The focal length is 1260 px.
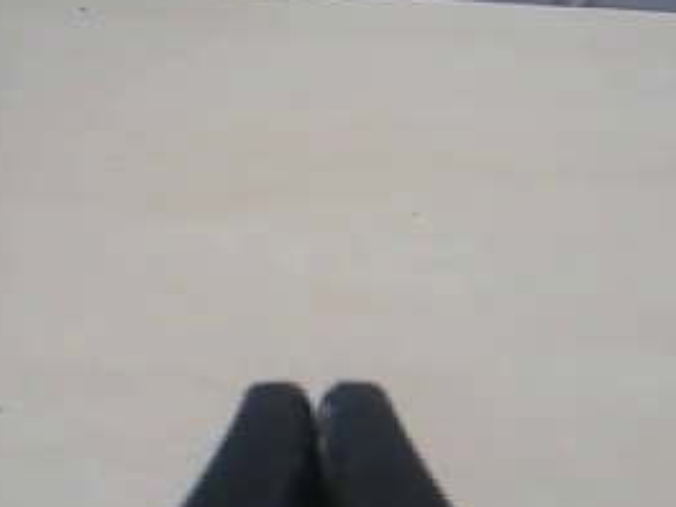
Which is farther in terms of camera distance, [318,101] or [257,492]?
[318,101]

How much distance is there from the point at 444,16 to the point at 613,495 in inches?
13.69

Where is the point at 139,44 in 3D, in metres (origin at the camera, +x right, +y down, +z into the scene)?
(-0.100, -0.105, 0.628)

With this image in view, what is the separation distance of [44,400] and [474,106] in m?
0.263

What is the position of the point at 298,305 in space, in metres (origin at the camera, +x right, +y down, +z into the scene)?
(-0.014, 0.019, 0.452)

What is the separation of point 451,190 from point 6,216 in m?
0.180

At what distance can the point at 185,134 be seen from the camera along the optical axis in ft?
1.812

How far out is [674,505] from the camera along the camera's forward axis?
38.0cm

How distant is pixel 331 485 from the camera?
9.6 centimetres

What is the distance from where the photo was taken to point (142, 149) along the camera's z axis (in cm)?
53.8

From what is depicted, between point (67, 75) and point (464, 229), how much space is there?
0.218 meters

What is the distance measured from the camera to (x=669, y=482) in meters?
0.387

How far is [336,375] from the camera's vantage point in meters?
0.421

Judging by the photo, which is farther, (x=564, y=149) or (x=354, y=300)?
(x=564, y=149)

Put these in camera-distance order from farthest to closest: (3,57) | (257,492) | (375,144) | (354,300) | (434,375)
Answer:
(3,57)
(375,144)
(354,300)
(434,375)
(257,492)

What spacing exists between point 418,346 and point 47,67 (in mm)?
266

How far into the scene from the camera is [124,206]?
0.501 m

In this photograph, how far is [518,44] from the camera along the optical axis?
64.3 cm

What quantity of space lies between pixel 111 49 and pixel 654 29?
0.284 meters

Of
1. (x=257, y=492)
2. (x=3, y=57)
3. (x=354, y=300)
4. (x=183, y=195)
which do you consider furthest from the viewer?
(x=3, y=57)

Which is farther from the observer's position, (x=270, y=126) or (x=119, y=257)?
(x=270, y=126)

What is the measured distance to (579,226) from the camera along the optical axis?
0.501 metres

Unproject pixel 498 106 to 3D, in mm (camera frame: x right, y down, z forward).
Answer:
(74, -68, 583)
